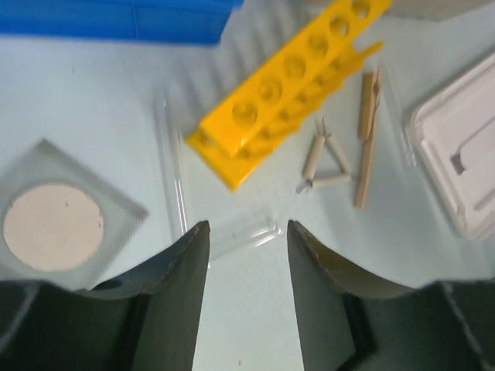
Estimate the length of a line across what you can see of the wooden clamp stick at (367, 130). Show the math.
Actual size ≈ 17.8 cm
Edge pixels: (361, 209), (373, 72)
Size in pixels = √((373 − 361)² + (209 − 72)²) = 138 px
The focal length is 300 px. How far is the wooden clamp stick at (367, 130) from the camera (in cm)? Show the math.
Distance from the camera = focal length × actual size / size in pixels = 300 × 17.8 / 138 = 38.7 cm
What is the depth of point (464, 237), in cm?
44.2
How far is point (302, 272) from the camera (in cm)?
11.6
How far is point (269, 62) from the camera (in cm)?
26.0
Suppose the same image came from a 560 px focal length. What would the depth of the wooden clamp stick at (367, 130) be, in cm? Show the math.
Distance from the camera = focal length × actual size / size in pixels = 560 × 17.8 / 138 = 72.2 cm
